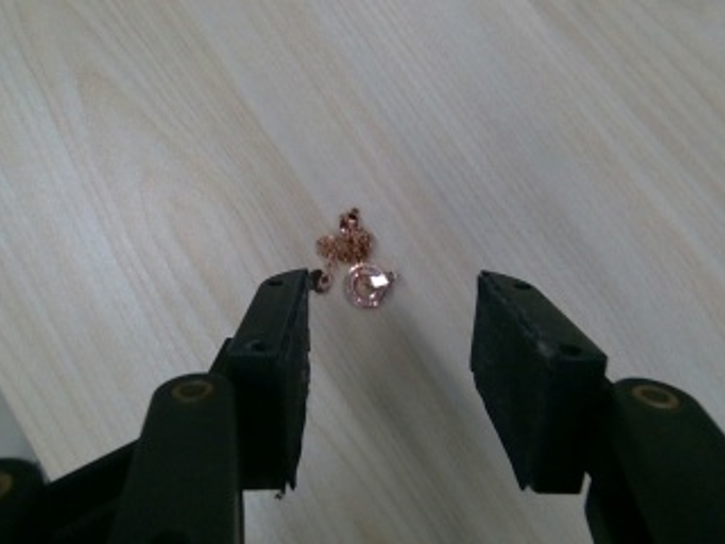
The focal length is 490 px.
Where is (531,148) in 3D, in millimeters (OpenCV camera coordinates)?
(49, -36, 146)

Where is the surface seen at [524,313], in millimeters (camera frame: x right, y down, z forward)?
(27, 7, 83)

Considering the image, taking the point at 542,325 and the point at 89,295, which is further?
the point at 89,295

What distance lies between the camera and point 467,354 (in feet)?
0.46

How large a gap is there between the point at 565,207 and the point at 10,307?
0.543 feet

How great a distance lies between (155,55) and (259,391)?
0.12 m

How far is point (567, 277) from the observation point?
5.63 inches

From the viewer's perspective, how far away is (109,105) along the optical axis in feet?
0.48

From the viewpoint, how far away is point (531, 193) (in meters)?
0.14

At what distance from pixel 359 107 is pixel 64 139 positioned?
9.0cm

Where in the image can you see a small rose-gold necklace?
[352, 261]

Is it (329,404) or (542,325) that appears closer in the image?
(542,325)

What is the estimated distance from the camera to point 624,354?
0.14 metres

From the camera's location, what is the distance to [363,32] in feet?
0.49

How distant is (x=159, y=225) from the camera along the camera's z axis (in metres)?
0.14

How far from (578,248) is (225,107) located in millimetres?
112

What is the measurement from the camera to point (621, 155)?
5.75 inches
